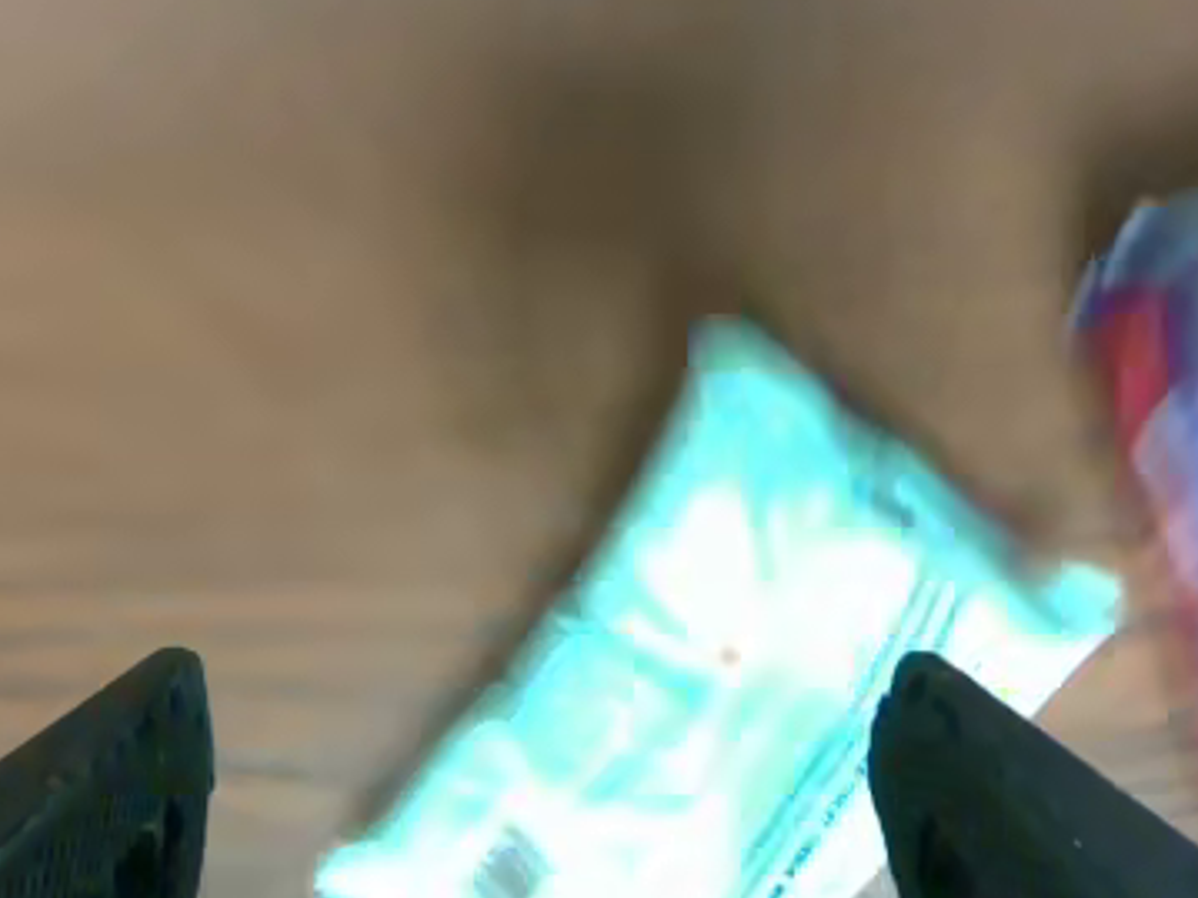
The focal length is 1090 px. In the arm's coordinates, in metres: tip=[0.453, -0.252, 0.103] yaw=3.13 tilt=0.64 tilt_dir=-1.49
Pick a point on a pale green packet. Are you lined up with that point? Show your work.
Pale green packet: pixel (642, 789)
Going straight down, the gripper lands at: (562, 629)
Error right in the picture: about 0.012 m
Error up in the picture: about -0.024 m
Picture right, in the arm's axes = (cos(yaw), sin(yaw)) = (cos(3.13), sin(3.13)) = (-1.000, 0.012)
Picture up, in the arm's axes = (-sin(yaw), cos(yaw)) = (-0.012, -1.000)
Move = error right * picture right + error up * picture up = 0.012 * (-1.000, 0.012) + (-0.024) * (-0.012, -1.000) = (-0.012, 0.024) m
New position = tip + move = (0.453, -0.252) + (-0.012, 0.024) = (0.441, -0.228) m
Distance to move = sqrt((-0.012)^2 + 0.024^2) = 0.027 m
Lined up (within 0.02 m)? 0.027 >= 0.02, so no
